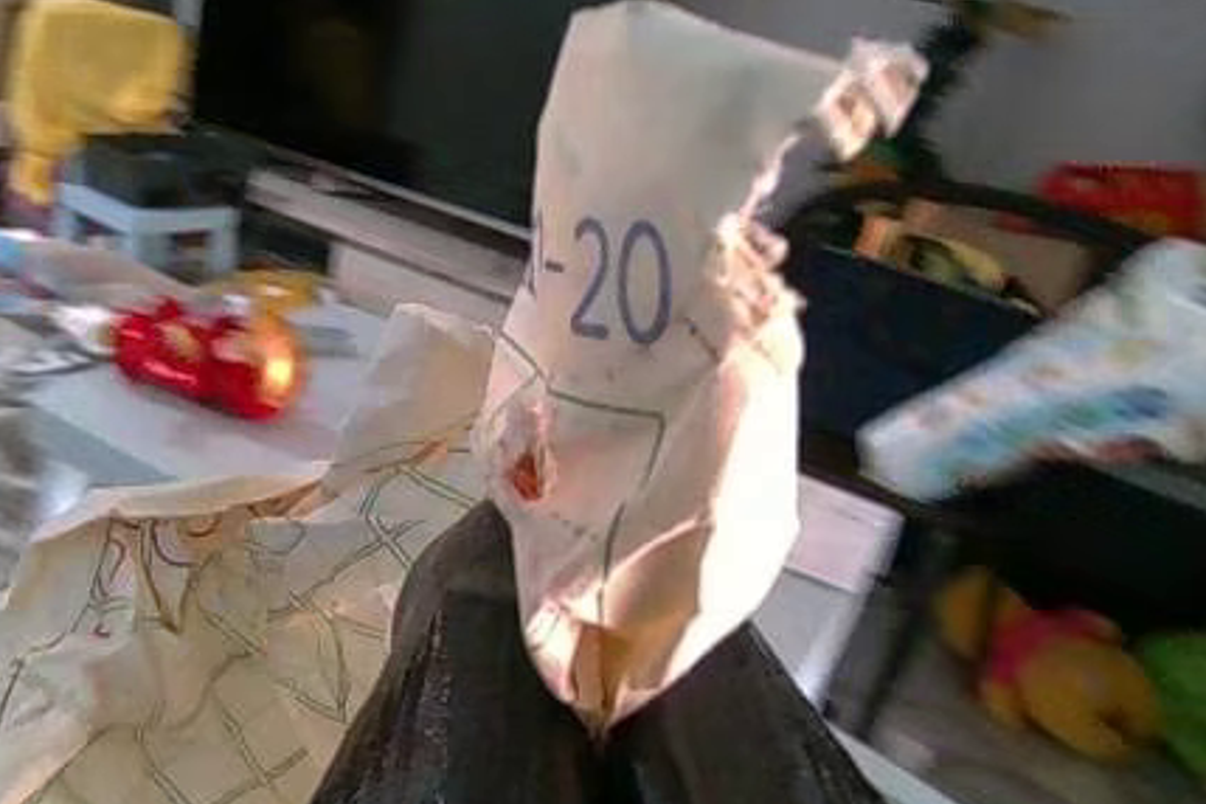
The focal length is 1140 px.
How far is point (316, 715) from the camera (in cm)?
12.2
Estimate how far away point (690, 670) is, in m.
0.07
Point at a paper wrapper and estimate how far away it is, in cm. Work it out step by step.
Pixel: (636, 425)
Edge pixels: (565, 701), (748, 37)
Size in the image = sqrt((748 - 565)^2 + (701 - 37)^2) = 689 px
Real size: about 3.9 cm
Distance from the camera = focal length * real size / size in the image = 1140 * 3.9 / 689 = 6.5 cm
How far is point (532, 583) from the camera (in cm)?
6.7
